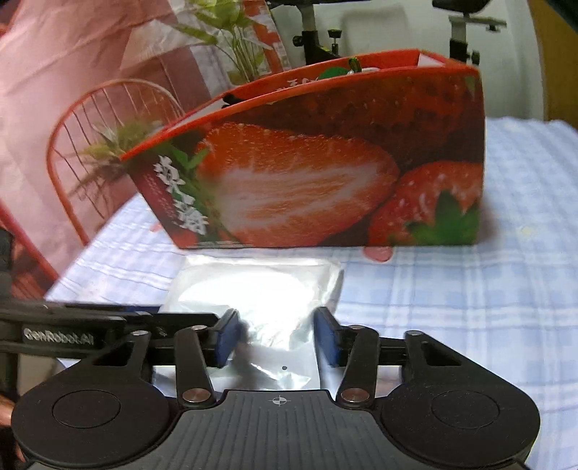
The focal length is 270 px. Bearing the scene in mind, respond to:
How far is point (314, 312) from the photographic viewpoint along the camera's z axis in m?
0.14

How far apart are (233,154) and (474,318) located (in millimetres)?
195

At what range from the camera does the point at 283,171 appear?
0.596 ft

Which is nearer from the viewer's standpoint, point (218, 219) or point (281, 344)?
point (281, 344)

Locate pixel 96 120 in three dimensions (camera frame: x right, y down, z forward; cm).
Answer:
(-44.6, -33.0, 49.9)

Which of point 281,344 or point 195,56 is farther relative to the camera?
point 195,56

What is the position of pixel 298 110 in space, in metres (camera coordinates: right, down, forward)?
(0.014, -0.085, 0.145)

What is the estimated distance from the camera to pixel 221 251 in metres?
0.27

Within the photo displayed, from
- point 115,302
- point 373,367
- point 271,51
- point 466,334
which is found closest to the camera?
point 373,367

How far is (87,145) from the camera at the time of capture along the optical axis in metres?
0.51

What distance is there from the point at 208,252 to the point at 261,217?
87mm

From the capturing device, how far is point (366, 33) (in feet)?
2.86

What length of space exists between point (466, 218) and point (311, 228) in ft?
0.39

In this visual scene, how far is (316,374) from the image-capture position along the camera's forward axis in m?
0.12

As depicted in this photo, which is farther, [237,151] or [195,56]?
[195,56]

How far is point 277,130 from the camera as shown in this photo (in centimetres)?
16.0

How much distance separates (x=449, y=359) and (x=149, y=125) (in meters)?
0.77

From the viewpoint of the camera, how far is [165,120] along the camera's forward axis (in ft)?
2.09

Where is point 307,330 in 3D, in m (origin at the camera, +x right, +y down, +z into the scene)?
(0.017, 0.041, 0.138)

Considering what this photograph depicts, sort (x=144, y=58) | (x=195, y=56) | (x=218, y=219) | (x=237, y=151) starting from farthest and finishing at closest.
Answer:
(x=195, y=56) → (x=144, y=58) → (x=218, y=219) → (x=237, y=151)

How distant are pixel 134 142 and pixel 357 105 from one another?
2.156ft

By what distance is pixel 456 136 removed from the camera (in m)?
0.12

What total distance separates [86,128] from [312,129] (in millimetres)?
636
